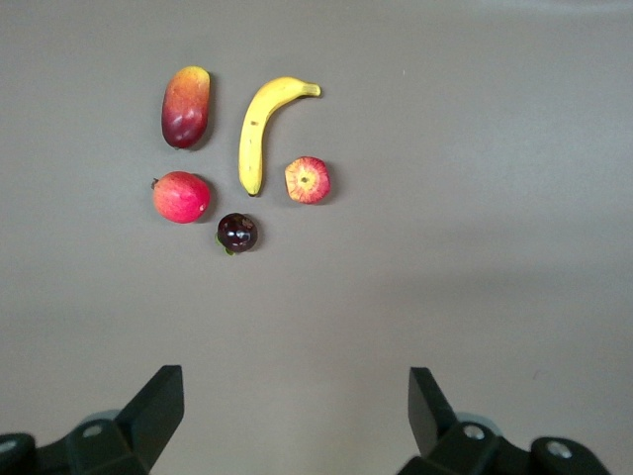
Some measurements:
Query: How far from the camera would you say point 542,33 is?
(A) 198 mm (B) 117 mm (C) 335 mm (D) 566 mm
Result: D
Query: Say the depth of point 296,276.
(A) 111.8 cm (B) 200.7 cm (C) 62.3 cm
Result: C
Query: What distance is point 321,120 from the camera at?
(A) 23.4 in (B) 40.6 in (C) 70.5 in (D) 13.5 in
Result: A
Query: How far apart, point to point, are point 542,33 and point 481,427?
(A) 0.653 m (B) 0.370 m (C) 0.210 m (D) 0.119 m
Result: A
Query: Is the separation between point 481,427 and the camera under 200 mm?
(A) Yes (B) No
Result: A
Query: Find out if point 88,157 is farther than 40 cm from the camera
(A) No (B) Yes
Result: B
